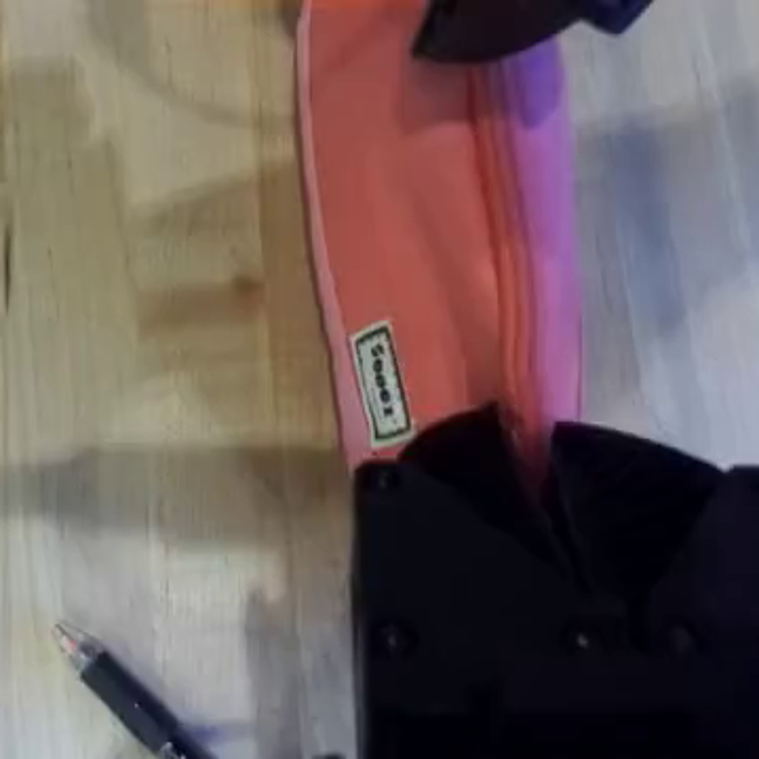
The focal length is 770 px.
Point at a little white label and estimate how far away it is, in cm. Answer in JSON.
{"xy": [376, 348], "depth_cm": 23.0}
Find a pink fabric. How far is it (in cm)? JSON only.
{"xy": [437, 140], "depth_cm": 21.3}
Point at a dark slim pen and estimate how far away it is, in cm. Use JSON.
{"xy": [142, 713], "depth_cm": 24.0}
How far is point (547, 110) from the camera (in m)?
0.210
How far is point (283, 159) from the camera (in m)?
0.292
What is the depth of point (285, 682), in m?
0.254
